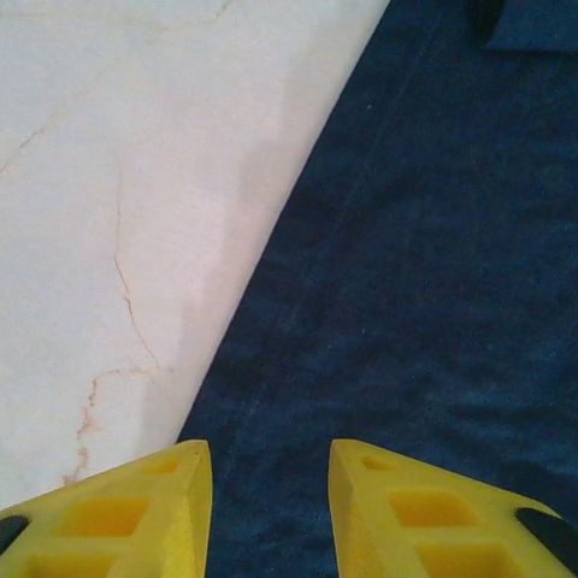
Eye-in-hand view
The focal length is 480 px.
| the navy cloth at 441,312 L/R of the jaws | right |
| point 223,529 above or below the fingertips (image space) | below |
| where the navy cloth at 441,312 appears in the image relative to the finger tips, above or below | above |
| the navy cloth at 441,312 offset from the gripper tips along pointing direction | 8.9 cm |
